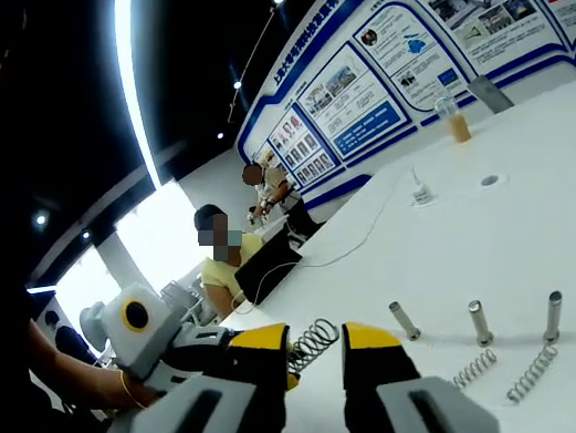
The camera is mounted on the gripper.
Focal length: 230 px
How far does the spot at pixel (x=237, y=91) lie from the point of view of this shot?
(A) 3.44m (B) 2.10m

(A)

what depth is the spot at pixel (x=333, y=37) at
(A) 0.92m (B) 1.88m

(B)

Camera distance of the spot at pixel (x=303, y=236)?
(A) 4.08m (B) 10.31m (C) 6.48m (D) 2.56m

(D)

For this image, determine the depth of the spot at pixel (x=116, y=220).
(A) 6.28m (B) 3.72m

(B)

